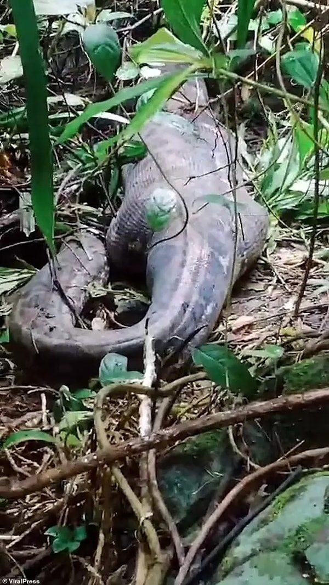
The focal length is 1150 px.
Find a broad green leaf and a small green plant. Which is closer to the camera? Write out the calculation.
Broad green leaf: pixel (111, 105), depth ≈ 261.6 cm
Small green plant: pixel (225, 369), depth ≈ 304.1 cm
Compare the depths: 261.6 < 304.1
Closer to the camera: broad green leaf
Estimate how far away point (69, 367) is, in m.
4.26
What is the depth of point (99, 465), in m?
2.82
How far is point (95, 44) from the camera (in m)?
3.37
